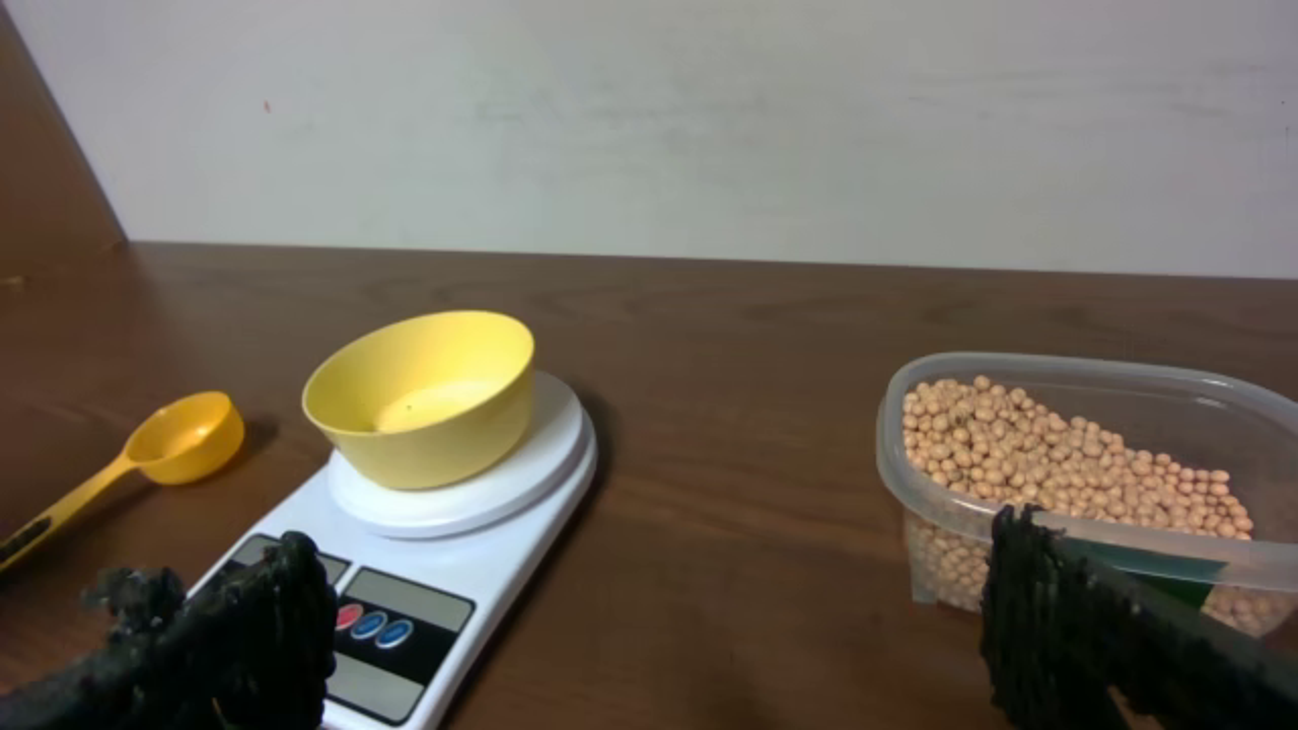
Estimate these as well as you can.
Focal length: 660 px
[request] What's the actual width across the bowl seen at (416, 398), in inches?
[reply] 4.2 inches
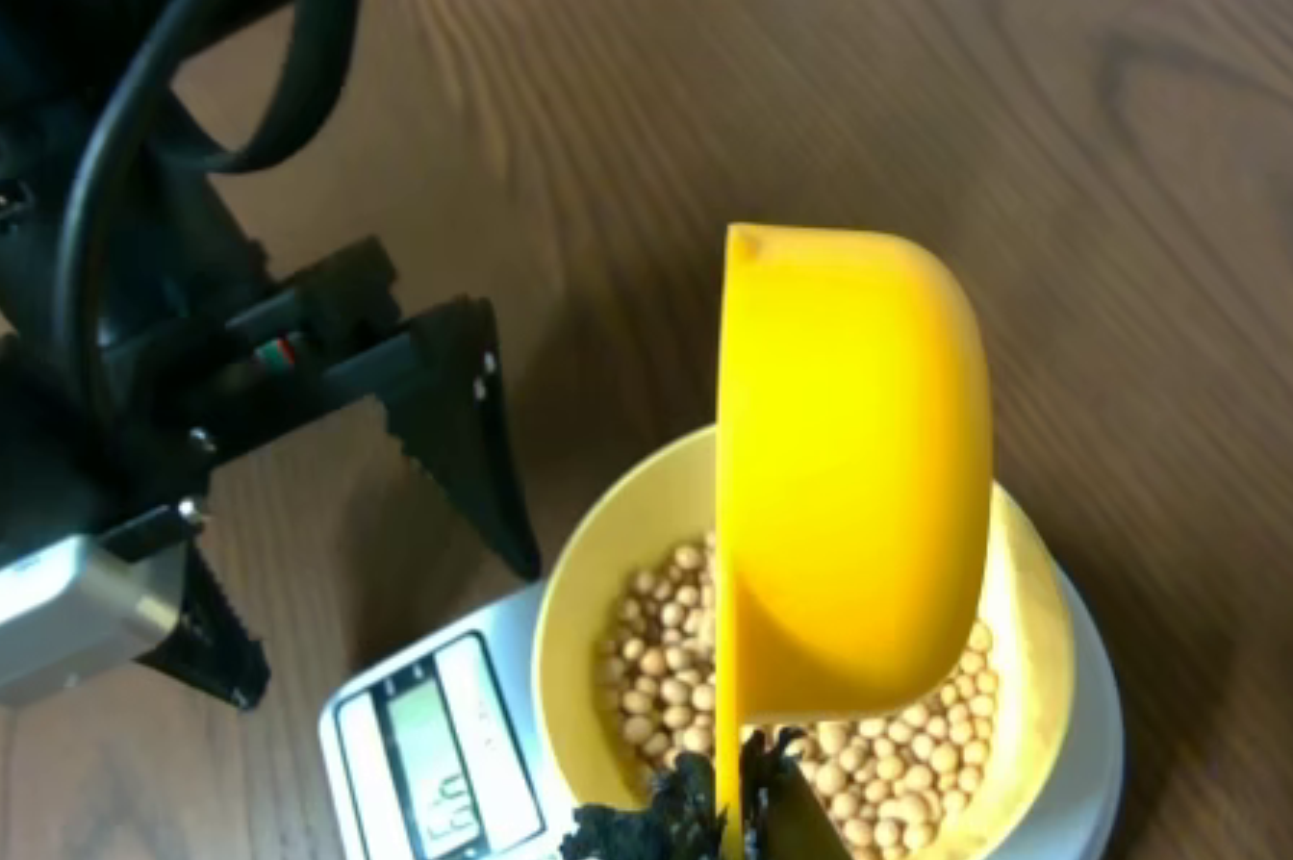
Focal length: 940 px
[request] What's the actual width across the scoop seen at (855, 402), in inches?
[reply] 1.1 inches
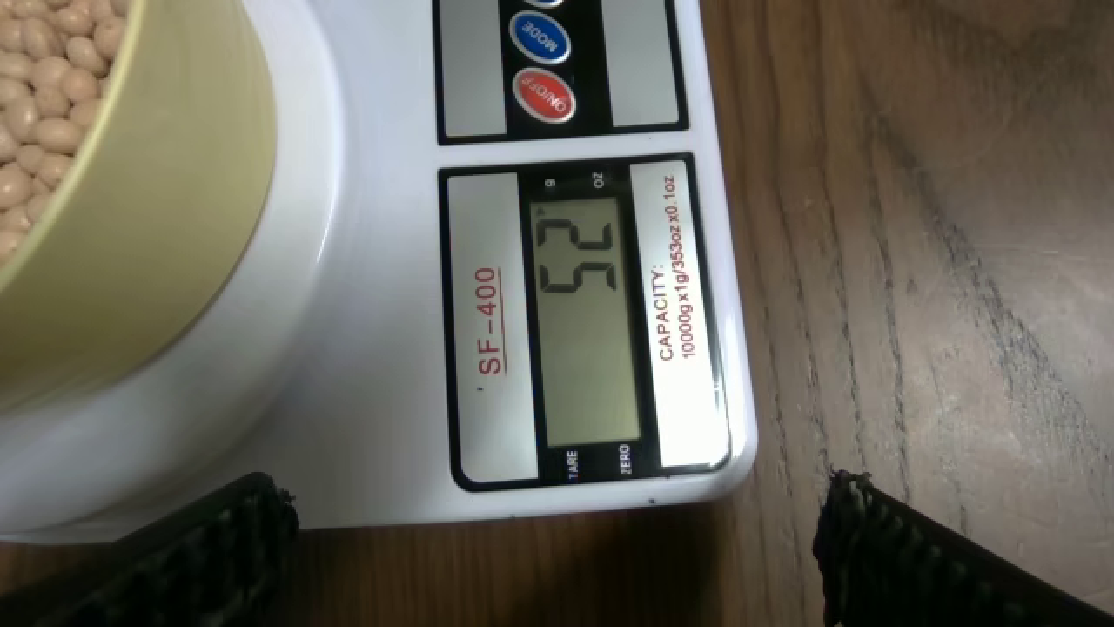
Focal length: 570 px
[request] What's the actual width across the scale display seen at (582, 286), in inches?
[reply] 0.7 inches
